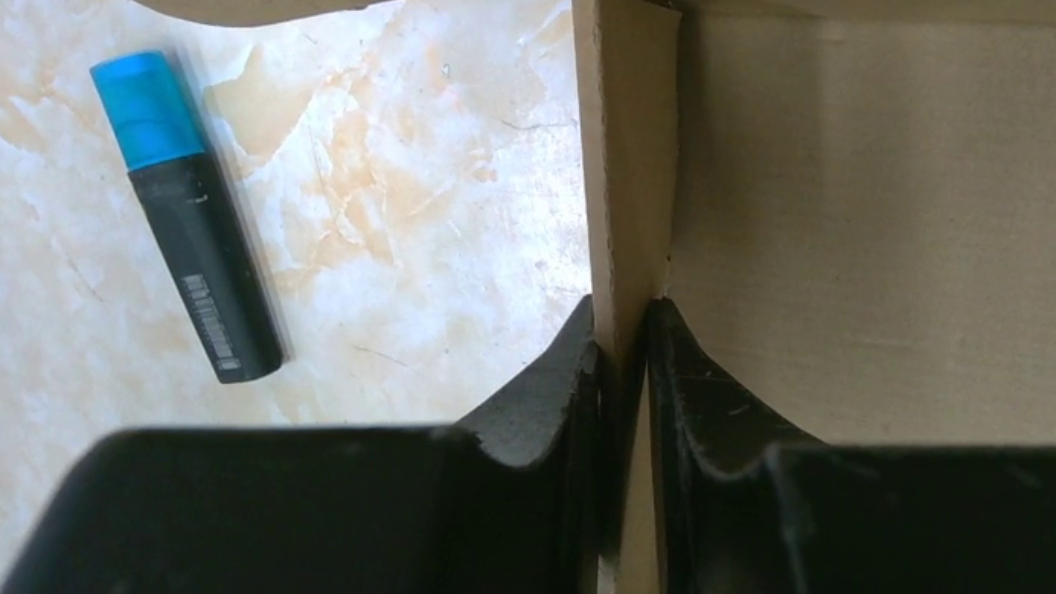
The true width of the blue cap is 0.023 metres.
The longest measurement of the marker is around 0.104 metres.
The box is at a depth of 0.133 metres.
